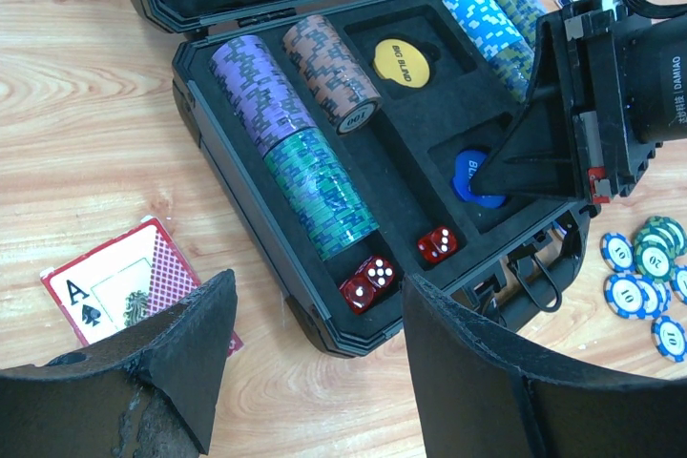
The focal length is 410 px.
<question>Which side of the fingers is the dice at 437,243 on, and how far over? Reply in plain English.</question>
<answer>Close to 7.3cm to the right.</answer>
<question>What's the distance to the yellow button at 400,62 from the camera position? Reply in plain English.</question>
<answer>31.8cm.</answer>
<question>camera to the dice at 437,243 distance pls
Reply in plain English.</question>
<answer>Somewhere near 25.8cm.</answer>
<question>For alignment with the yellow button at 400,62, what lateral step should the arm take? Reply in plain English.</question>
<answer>About 6.1cm to the right, I think.</answer>
